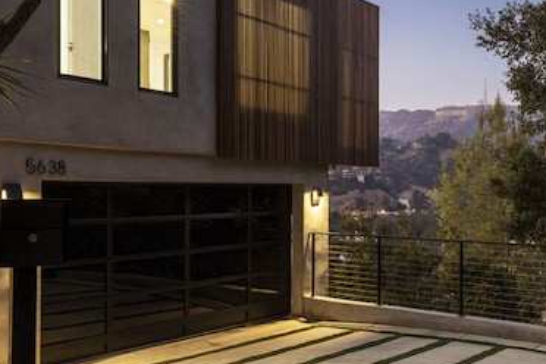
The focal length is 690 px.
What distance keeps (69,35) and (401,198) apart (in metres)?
63.7

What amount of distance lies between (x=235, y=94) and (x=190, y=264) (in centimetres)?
243

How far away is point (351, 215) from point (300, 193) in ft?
51.7

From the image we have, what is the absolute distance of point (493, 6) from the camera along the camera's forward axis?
12.0 metres

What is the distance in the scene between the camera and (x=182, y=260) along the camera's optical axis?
939cm

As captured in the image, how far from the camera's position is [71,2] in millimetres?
7915

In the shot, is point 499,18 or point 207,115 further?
point 499,18

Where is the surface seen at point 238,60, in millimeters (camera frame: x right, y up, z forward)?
(-480, 1696, 9725)

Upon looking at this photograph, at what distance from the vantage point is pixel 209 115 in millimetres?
9295

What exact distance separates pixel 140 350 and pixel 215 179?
2469mm

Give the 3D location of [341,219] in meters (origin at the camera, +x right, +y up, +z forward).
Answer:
(2.73, -1.50, 27.52)

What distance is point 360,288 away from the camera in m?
11.5

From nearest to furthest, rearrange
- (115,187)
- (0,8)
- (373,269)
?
1. (0,8)
2. (115,187)
3. (373,269)

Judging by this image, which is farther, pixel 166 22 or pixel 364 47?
pixel 364 47

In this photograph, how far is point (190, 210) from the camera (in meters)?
9.55

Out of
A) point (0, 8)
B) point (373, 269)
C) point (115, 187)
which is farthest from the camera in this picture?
point (373, 269)

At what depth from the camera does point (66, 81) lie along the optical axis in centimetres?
748

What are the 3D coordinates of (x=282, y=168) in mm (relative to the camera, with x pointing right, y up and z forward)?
(153, 219, 10903)

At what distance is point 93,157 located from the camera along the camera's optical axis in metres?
7.97

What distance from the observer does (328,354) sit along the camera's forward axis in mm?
8213

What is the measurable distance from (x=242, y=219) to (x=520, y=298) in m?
7.63

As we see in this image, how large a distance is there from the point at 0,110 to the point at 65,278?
207cm

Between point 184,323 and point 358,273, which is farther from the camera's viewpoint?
point 358,273
